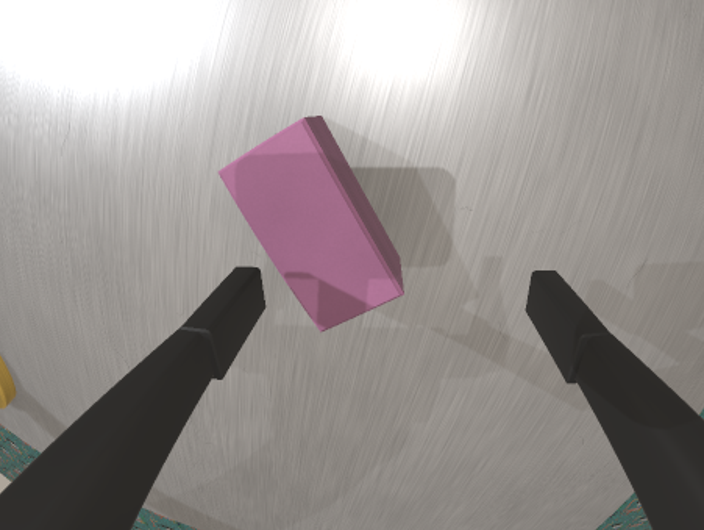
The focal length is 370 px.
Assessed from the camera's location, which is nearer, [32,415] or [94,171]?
[94,171]

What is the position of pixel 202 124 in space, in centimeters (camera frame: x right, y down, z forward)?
(-6.5, -5.8, 14.2)

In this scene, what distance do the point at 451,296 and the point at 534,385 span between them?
8.0cm

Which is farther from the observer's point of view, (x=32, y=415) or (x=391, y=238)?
(x=32, y=415)

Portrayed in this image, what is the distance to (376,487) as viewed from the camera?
0.23 m

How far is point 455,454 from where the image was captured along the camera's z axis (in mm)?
210

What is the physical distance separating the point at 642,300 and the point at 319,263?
0.17m

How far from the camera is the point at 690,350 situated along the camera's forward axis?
172 millimetres

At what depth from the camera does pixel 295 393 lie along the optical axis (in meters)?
0.20

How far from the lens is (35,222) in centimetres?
17.0

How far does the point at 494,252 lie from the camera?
0.15 metres

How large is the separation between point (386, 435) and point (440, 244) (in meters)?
0.12

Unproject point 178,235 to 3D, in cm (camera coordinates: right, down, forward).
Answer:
(-8.2, -1.2, 16.4)

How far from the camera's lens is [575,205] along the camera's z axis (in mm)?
143

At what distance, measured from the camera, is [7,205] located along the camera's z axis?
16.8 centimetres

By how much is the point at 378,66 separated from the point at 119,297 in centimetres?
17.8

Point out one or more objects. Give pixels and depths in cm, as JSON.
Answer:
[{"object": "block", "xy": [316, 222], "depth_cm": 11.8}]
